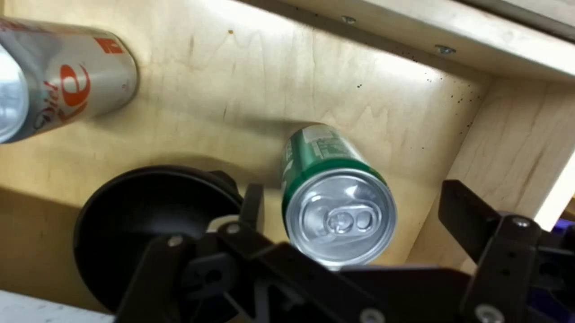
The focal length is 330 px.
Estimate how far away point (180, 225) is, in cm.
22.5
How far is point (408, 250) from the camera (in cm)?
27.3
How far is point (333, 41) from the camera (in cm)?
22.5
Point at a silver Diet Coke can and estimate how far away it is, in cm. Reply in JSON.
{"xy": [85, 81], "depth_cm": 17.2}
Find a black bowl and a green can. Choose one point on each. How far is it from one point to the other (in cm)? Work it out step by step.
Black bowl: pixel (148, 211), depth ≈ 21.9 cm
Green can: pixel (343, 220), depth ≈ 15.8 cm
Offset in the image plane ≈ 12.0 cm
Depth offset = 21.9 - 15.8 = 6.1 cm
Total distance = √(offset in the image plane² + depth offset²) = √(12.0² + 6.1²) = 13.5 cm
